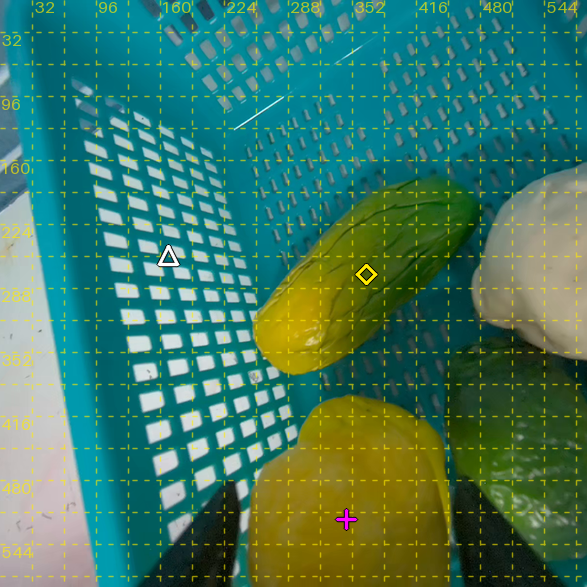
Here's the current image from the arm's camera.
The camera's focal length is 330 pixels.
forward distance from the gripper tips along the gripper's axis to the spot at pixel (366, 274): 71 millimeters
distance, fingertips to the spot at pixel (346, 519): 18 millimeters
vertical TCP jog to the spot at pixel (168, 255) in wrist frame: 38 millimeters up
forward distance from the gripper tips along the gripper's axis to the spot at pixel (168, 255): 86 millimeters
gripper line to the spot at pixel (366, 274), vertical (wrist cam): 34 millimeters up
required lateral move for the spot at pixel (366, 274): right
